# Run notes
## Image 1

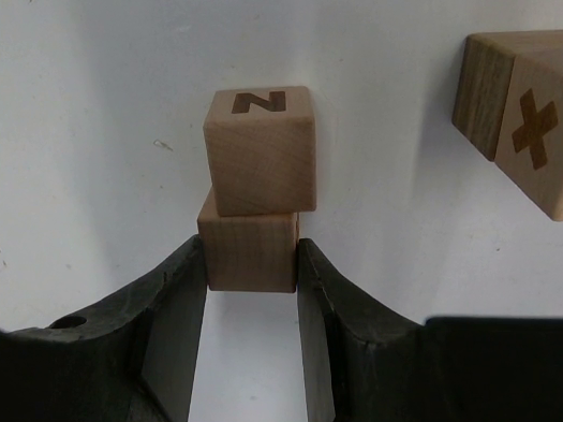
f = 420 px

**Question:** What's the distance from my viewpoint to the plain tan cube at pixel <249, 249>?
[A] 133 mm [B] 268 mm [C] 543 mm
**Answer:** [A]

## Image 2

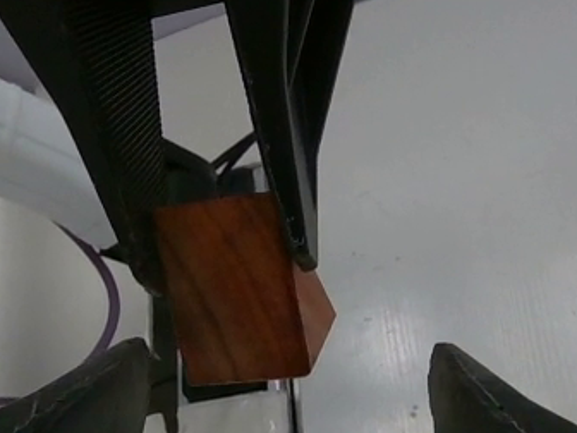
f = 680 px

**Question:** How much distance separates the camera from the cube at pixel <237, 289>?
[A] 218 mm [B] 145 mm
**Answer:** [B]

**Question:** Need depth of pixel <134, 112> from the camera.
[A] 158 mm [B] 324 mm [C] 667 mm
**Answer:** [A]

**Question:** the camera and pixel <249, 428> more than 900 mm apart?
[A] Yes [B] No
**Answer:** [B]

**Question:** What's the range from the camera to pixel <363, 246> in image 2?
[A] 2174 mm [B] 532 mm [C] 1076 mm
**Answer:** [B]

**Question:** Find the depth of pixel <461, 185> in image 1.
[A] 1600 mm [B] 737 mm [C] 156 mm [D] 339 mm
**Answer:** [C]

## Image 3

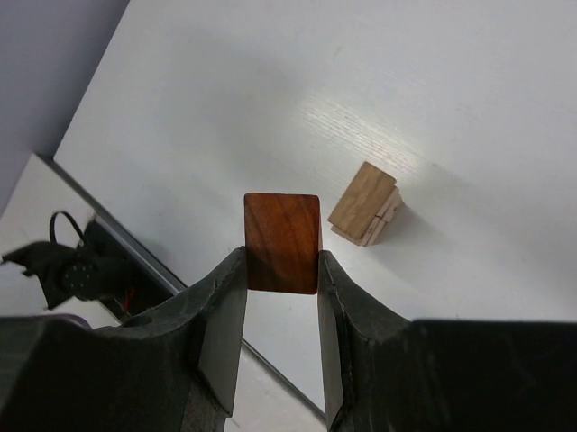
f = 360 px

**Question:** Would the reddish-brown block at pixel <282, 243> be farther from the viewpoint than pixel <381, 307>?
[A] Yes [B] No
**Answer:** [A]

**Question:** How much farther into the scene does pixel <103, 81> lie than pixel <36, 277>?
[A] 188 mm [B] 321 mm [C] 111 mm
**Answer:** [A]

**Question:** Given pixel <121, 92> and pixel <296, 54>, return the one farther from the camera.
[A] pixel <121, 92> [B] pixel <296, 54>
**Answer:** [A]

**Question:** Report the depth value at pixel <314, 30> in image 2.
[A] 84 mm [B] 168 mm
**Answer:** [B]

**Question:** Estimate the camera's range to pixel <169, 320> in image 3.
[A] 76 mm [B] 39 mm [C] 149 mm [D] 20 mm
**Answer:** [A]

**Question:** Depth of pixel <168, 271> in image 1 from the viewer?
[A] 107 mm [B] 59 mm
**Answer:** [A]

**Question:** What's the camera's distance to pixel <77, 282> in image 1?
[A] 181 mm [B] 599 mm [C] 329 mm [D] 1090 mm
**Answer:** [A]

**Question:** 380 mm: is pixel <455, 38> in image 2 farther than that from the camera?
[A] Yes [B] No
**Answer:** [A]

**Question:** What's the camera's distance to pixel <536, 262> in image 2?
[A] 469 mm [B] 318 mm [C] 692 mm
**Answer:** [A]

